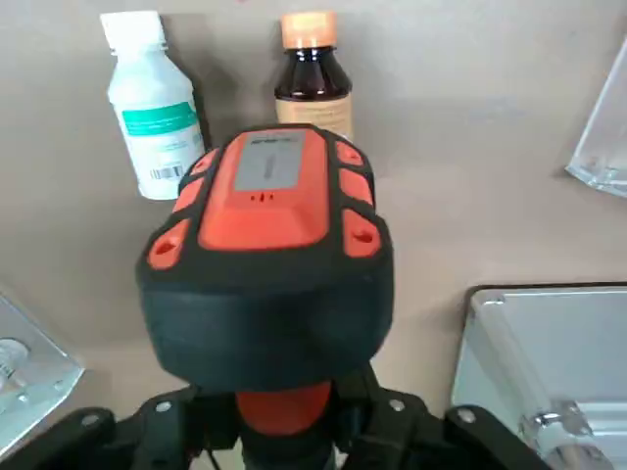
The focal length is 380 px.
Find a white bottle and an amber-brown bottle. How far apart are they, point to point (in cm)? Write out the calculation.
White bottle: at (151, 97), depth ≈ 19.9 cm
Amber-brown bottle: at (312, 92), depth ≈ 19.8 cm
Gap in the image plane ≈ 8.5 cm
Depth gap = 19.9 - 19.8 = 0.1 cm
Distance = √(gap in the image plane² + depth gap²) = √(8.5² + 0.1²) = 8.5 cm
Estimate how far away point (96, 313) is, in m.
0.334
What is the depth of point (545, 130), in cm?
24.4
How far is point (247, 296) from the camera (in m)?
0.070
